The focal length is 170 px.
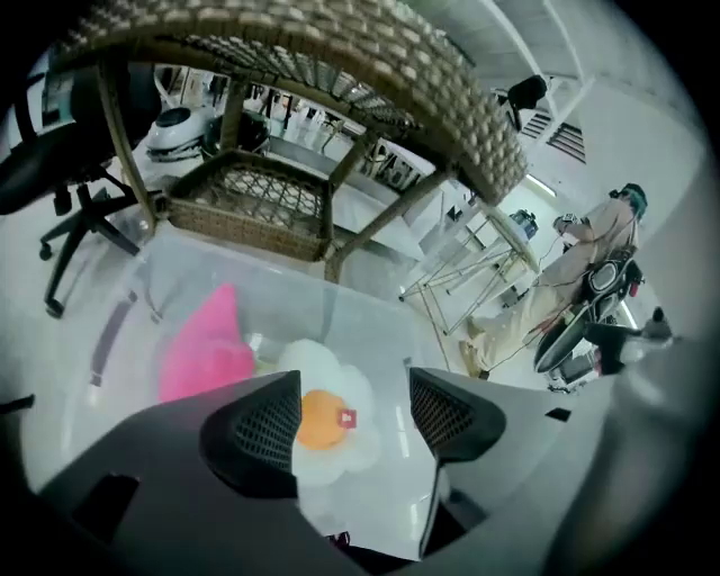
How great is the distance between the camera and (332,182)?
51.0cm
